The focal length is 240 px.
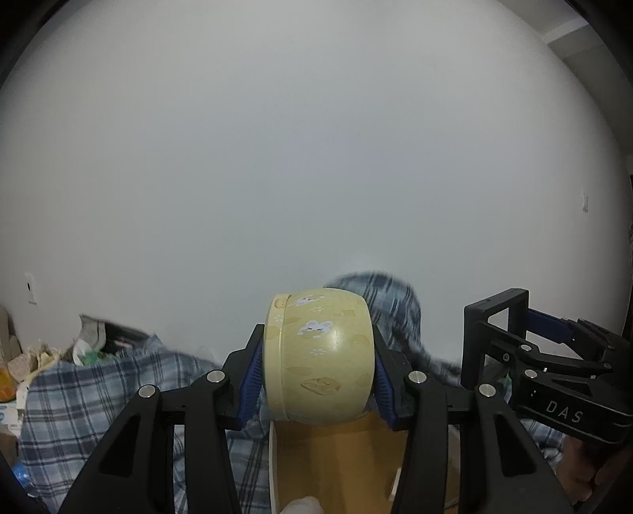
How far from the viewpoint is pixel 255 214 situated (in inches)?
16.19

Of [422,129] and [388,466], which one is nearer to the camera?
[388,466]

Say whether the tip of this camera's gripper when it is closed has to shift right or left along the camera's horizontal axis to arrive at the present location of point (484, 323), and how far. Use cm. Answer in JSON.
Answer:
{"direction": "right", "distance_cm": 11.2}

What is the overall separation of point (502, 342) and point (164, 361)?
408 mm

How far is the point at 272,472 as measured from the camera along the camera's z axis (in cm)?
19.3

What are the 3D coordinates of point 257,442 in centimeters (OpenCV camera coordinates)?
(-7.9, 23.7, 25.9)

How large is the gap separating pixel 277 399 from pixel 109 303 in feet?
1.767

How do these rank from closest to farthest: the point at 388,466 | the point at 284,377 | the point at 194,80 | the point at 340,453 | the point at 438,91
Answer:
the point at 284,377
the point at 388,466
the point at 340,453
the point at 194,80
the point at 438,91

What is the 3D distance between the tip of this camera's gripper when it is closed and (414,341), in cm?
23.8

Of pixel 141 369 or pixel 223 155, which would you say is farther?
pixel 223 155

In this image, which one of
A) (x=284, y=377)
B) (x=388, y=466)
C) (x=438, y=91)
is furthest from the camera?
(x=438, y=91)

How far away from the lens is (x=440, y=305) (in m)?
0.477

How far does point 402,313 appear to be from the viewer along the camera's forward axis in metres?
0.311

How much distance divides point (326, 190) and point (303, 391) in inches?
15.08

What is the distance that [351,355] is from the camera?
8.8cm

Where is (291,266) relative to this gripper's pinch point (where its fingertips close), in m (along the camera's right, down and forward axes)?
(-0.044, -0.036, 0.299)

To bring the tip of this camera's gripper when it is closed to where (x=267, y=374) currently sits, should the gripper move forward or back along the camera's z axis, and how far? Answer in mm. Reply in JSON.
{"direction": "back", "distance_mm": 44}

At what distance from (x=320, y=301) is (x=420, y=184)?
1.425 ft

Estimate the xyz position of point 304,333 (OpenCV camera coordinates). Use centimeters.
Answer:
(-0.5, 2.5, 9.1)

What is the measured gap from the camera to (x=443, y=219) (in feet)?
1.486

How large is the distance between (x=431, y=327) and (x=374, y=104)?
0.486 m

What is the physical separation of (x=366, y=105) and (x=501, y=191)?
39.5cm

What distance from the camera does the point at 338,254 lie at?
0.437m

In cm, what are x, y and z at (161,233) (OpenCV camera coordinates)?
(-29.5, -6.4, 39.2)

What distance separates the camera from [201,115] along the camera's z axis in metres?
0.370

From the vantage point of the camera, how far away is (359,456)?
10.05 inches
